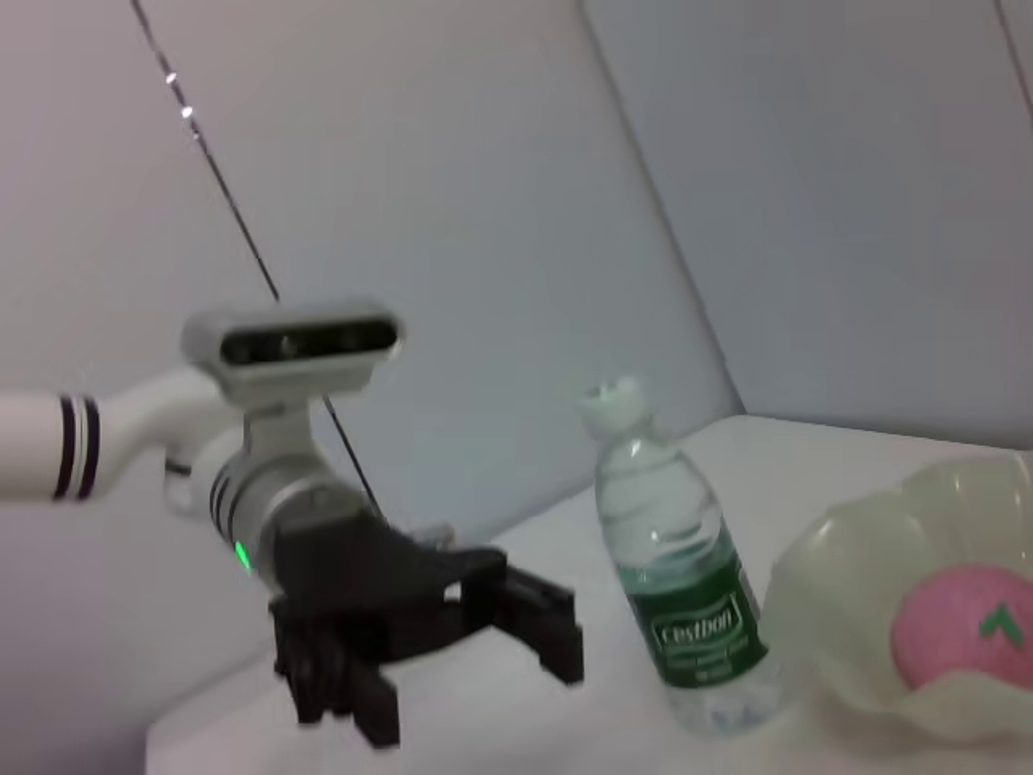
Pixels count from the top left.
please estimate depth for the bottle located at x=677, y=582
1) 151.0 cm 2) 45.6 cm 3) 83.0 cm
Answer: 2
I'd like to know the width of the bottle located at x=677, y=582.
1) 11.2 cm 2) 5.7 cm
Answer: 2
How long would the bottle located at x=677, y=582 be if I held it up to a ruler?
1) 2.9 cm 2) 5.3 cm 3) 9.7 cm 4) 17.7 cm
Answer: 4
